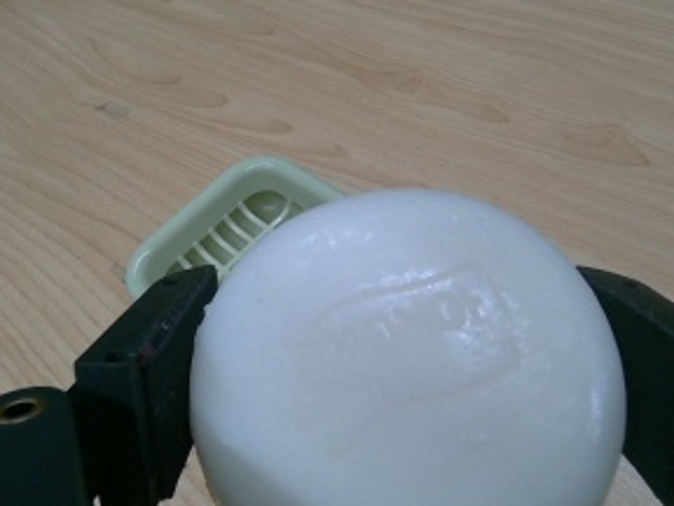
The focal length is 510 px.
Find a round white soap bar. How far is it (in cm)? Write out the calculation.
Location: (408, 397)
Opposite edges: (193, 375), (621, 375)
Size in pixels = 621 − 193 = 428 px
Real size ≈ 6.4 cm
Distance = focal length × real size ÷ size in pixels = 510 × 6.4 ÷ 428 = 7.6 cm
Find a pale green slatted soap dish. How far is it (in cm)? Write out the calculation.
Location: (265, 190)
Opposite edges: (129, 290), (302, 170)
Size in pixels = √((302 − 129)² + (290 − 170)²) = 211 px
Real size ≈ 8.4 cm
Distance = focal length × real size ÷ size in pixels = 510 × 8.4 ÷ 211 = 20.3 cm
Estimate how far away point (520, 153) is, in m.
0.24
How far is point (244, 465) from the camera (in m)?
0.07
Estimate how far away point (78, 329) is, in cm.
22.6
